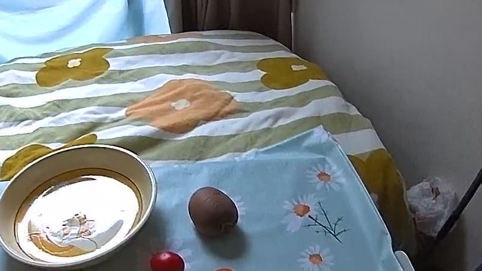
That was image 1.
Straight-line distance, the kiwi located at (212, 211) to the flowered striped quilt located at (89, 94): 78.2 centimetres.
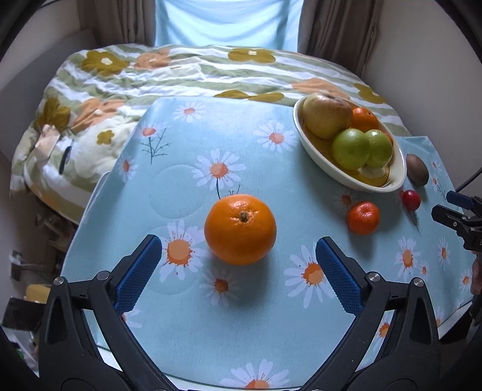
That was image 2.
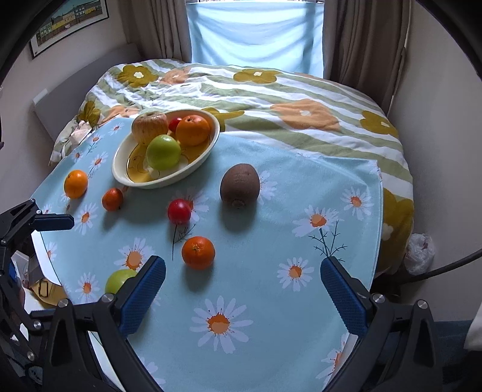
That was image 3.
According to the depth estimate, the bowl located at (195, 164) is 24.8 centimetres from the camera.
